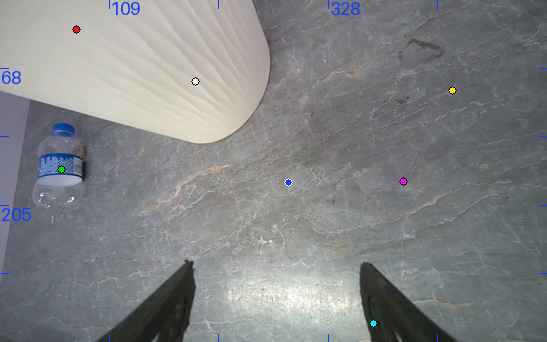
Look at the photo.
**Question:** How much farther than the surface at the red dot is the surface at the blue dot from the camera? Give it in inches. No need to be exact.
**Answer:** 6

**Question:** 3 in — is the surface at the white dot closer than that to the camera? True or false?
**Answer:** false

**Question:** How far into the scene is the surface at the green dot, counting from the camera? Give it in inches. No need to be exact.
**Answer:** 14

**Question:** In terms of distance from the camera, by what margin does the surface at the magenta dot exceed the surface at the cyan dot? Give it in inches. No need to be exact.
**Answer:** 6

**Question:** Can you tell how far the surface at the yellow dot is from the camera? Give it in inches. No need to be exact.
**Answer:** 9

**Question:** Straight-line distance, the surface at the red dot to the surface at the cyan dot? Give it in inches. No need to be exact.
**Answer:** 8

